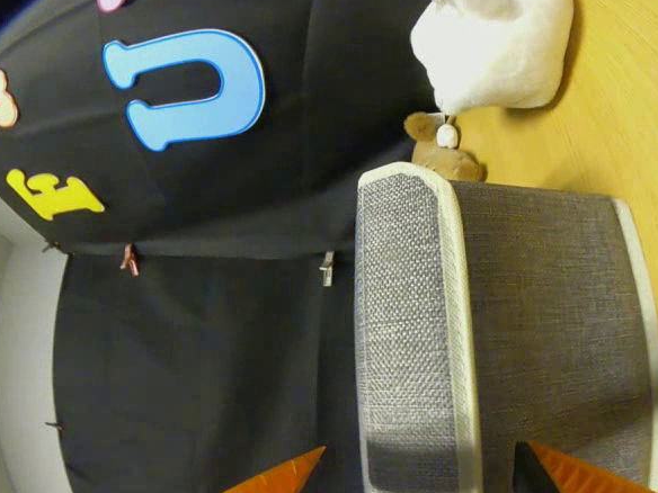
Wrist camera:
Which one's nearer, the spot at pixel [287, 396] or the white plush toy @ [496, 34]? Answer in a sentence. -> The white plush toy @ [496, 34] is nearer.
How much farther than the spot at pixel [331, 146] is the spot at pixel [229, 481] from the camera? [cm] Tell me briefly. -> Around 11.9 cm, I think.
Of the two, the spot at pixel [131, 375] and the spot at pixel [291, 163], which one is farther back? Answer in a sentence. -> The spot at pixel [131, 375] is more distant.
